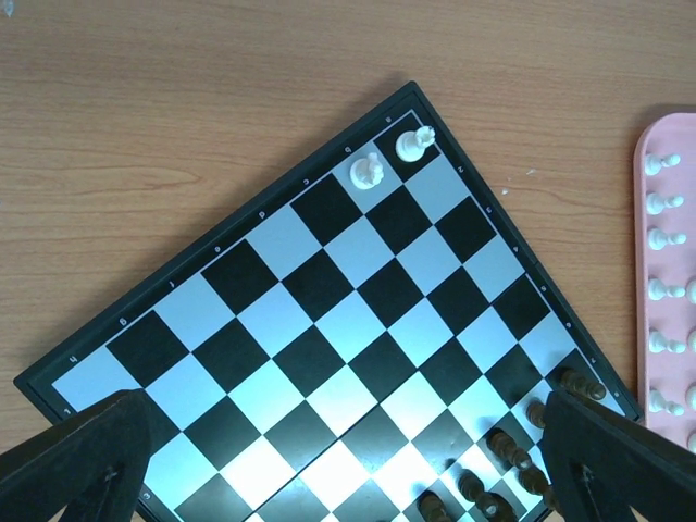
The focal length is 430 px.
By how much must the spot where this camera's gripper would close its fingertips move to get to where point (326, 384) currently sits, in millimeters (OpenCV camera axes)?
(-11, 37, 156)

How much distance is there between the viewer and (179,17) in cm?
24.7

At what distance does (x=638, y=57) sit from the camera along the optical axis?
31.0cm

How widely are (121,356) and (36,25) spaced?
0.617ft

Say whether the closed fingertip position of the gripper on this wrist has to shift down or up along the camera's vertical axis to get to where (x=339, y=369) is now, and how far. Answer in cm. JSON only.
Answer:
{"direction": "down", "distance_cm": 2.8}

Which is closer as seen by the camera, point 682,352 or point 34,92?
point 34,92

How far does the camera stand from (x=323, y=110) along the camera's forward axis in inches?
10.43

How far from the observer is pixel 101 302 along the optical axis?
24.2 centimetres

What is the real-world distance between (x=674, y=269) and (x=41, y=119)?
1.421 ft

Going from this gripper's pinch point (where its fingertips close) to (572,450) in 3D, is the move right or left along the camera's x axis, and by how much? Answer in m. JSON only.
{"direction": "right", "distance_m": 0.044}

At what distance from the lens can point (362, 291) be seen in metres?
0.25

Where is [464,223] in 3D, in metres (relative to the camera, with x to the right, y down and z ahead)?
(0.076, -0.025, 0.268)

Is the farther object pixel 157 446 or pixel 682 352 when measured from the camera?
pixel 682 352

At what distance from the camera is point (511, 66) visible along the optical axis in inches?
11.41

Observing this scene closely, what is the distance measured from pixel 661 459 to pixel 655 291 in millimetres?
303

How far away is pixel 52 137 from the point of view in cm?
23.5

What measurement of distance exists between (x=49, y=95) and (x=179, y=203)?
91 millimetres

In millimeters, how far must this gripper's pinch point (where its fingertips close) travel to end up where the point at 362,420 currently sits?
172

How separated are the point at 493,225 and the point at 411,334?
0.286ft

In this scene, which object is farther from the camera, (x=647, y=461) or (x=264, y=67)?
(x=264, y=67)

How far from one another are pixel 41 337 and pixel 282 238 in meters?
0.14

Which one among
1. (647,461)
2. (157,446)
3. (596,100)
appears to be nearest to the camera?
(647,461)

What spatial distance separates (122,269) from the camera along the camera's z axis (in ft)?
0.80

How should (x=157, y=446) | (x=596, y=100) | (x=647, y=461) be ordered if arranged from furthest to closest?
(x=596, y=100) → (x=157, y=446) → (x=647, y=461)

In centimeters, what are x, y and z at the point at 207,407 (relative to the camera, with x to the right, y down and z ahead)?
(-7.7, 8.1, 23.8)

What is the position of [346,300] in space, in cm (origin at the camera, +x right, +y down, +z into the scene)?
(0.1, 2.2, 25.2)

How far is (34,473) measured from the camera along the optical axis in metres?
0.06
